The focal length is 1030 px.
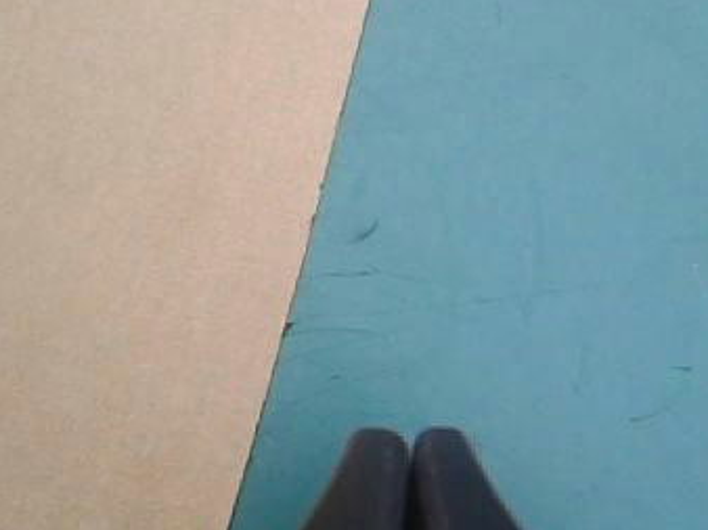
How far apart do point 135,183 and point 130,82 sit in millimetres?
28

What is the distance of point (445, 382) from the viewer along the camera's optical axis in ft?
0.86

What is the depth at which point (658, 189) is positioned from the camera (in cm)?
27.5

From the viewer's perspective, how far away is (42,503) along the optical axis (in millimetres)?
254

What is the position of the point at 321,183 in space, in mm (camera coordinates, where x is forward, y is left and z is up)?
(273, 9, 22)

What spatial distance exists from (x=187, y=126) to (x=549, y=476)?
0.13 meters

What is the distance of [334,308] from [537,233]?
0.06m

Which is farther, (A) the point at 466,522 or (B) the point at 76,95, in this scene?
(B) the point at 76,95

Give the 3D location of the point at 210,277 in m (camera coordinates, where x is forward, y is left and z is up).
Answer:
(0.267, 0.037, -0.003)

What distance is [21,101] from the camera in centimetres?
27.5

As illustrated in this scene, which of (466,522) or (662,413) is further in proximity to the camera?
(662,413)

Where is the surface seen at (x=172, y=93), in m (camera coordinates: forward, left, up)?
(0.277, 0.048, 0.046)

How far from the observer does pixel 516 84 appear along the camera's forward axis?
0.920ft

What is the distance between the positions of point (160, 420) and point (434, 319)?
0.07 meters

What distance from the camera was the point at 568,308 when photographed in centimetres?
26.8

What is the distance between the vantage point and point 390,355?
0.869ft

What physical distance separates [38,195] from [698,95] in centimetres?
17.8

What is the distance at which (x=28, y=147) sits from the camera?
272mm

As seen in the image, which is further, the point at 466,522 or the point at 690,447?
the point at 690,447

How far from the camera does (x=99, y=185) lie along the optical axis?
0.27 metres

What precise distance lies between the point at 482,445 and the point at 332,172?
81 millimetres
